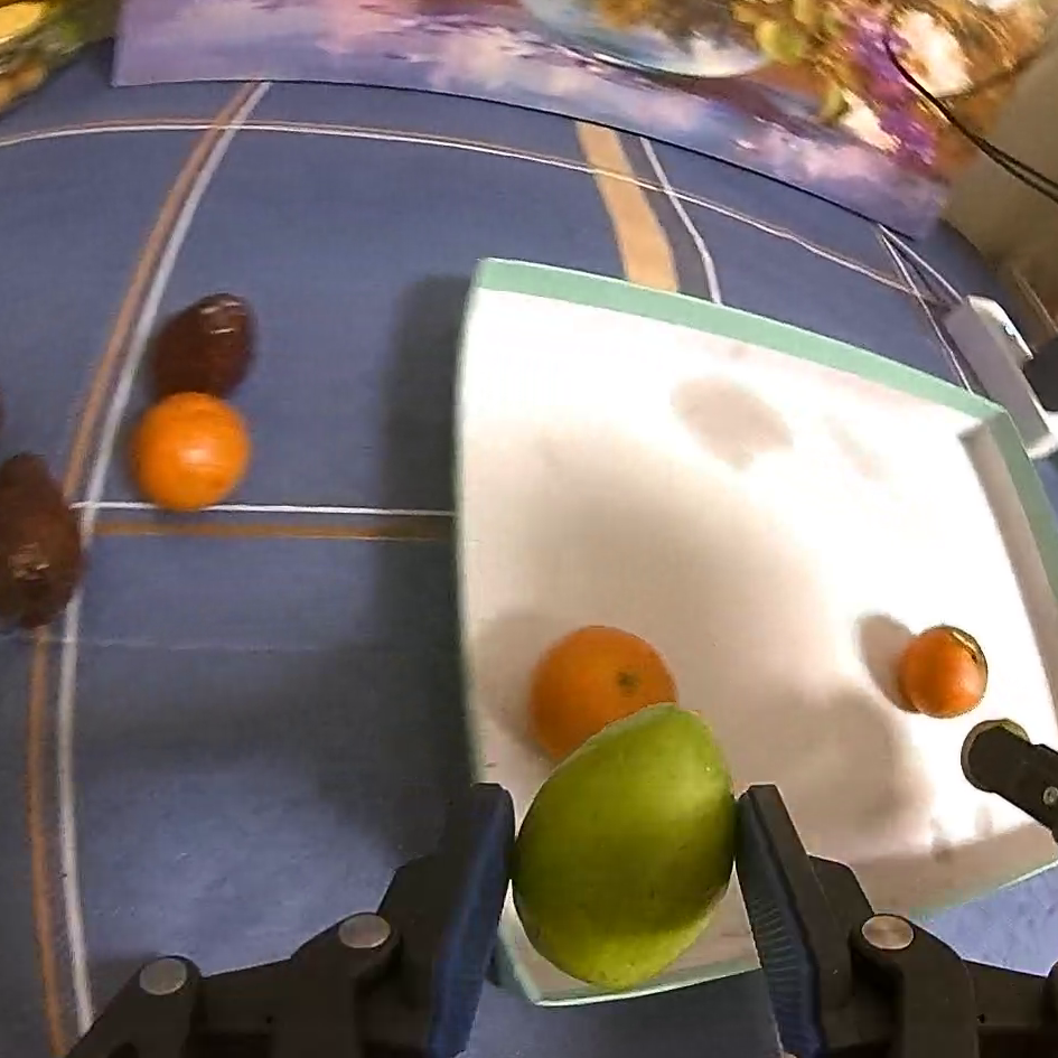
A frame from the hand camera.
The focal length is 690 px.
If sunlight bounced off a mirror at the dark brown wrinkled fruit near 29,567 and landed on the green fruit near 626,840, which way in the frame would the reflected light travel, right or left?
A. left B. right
B
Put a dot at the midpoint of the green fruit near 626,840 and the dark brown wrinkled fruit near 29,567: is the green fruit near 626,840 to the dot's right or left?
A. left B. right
B
